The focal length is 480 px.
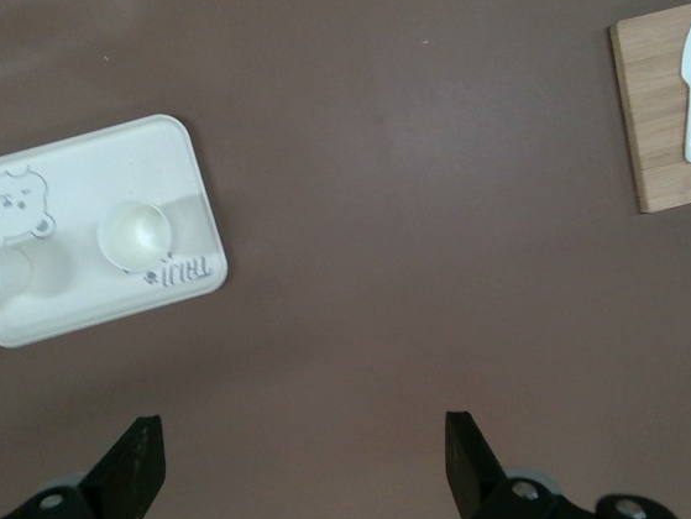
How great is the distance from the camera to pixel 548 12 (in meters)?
0.581

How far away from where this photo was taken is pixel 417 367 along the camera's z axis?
622 mm

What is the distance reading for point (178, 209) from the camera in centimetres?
57.9

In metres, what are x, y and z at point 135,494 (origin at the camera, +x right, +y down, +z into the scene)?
(-0.056, 0.063, 0.128)

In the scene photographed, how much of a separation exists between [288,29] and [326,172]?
17.7cm

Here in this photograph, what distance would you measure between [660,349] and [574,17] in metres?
0.442

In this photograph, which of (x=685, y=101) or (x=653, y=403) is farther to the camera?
(x=653, y=403)

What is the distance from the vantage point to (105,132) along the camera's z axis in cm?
56.2

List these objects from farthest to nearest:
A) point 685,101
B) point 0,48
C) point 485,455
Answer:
1. point 685,101
2. point 0,48
3. point 485,455

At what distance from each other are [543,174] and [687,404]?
37.1 cm

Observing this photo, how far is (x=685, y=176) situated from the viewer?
1.973 feet

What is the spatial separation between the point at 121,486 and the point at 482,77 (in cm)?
58.9

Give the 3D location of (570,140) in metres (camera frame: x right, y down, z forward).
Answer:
(0.283, -0.150, 0.601)

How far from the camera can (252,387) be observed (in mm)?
612

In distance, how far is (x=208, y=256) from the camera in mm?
586

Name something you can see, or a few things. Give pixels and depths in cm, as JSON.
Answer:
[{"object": "wooden cutting board", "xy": [661, 135], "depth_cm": 59.3}, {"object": "tray", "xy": [88, 308], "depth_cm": 58.5}]

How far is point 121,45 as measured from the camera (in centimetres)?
55.4

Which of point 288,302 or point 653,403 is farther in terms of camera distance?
point 653,403
